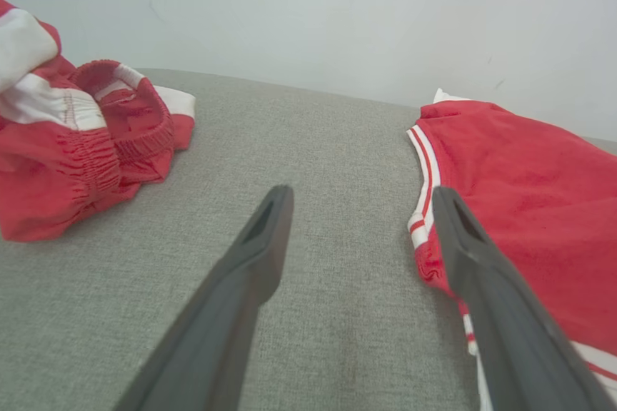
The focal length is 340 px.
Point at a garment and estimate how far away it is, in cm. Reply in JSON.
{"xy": [36, 138], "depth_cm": 15.9}
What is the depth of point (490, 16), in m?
0.528
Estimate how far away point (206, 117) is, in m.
0.320
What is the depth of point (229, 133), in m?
0.300
